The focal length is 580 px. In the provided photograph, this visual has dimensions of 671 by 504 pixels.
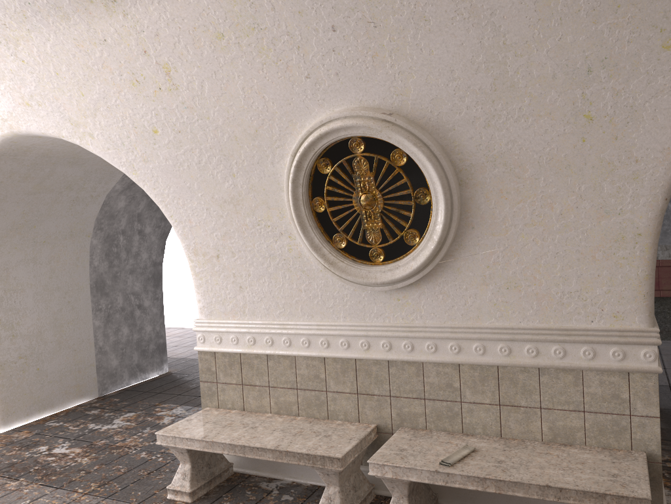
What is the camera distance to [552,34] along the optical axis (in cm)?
298

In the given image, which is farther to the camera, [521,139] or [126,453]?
[126,453]

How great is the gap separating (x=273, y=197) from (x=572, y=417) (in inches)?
96.0

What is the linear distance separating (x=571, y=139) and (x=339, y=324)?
1970 millimetres

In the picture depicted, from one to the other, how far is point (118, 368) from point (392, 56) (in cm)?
582

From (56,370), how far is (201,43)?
466cm

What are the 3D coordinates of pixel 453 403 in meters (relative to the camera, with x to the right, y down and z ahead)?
(0.79, 1.01, 3.87)

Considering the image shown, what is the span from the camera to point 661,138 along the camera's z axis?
306 cm

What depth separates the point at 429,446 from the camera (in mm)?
3660

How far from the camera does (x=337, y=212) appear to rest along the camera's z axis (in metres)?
4.33

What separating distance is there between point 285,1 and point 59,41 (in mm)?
1731

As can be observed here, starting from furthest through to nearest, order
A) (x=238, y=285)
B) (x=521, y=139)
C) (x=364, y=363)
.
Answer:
1. (x=238, y=285)
2. (x=364, y=363)
3. (x=521, y=139)

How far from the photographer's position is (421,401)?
3969 mm

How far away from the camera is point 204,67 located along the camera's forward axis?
12.4ft

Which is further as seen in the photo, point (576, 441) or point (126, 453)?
point (126, 453)

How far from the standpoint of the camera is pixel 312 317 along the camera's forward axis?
14.1 feet

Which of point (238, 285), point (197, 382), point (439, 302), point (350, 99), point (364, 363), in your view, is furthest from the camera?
point (197, 382)

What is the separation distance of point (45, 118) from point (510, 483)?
4.23 meters

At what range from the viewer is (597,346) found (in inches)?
136

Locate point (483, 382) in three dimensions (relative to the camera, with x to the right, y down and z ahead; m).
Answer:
(0.96, 0.84, 3.77)

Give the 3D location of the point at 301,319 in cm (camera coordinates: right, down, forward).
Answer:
(-26, 51, 435)

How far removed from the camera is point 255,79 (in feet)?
12.2

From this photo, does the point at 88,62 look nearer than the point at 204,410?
Yes
